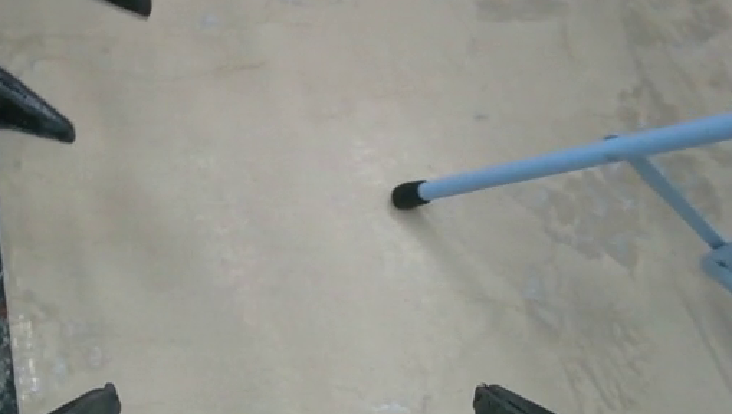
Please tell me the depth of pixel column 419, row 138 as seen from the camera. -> Maybe 49.3 cm.
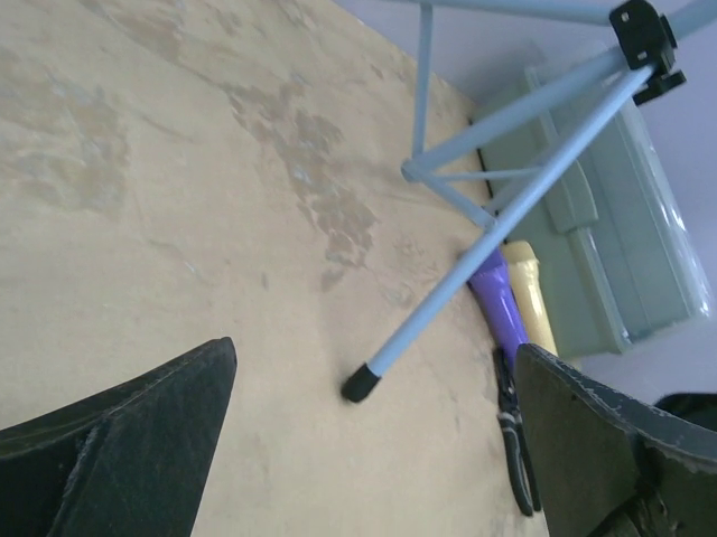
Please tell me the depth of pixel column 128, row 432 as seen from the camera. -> Maybe 9.2 cm.
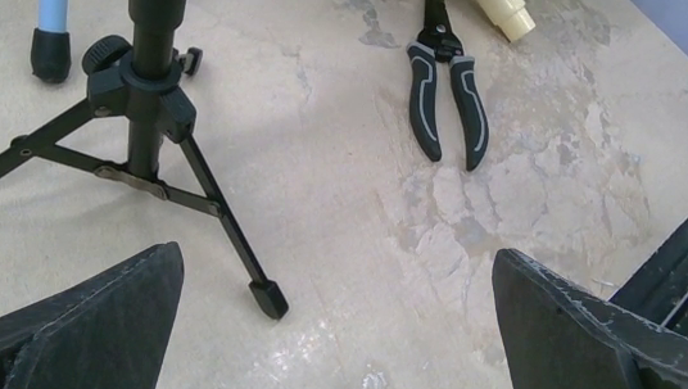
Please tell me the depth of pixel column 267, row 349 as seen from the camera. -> Maybe 27.4 cm.
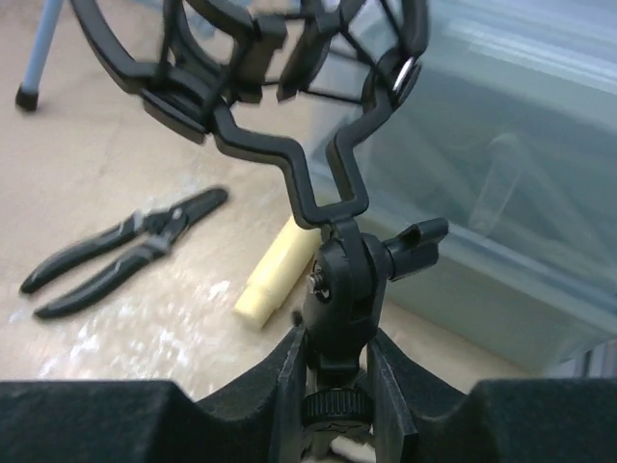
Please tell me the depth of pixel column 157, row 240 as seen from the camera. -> Maybe 35.6 cm.
